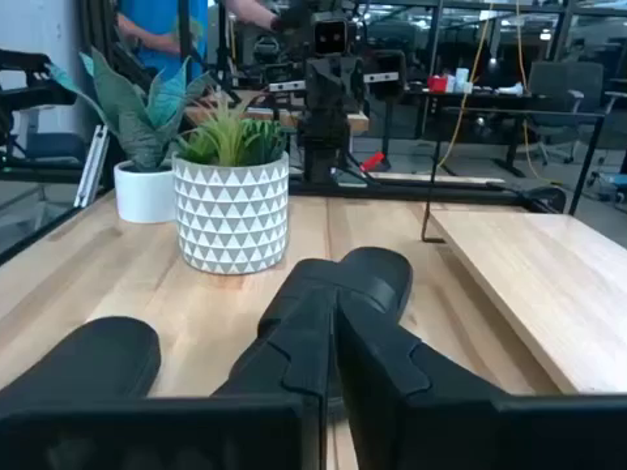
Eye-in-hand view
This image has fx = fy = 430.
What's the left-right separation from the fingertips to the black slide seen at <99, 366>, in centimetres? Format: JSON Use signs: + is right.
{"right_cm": -14.9}
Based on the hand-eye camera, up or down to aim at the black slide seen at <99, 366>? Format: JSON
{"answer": "down"}
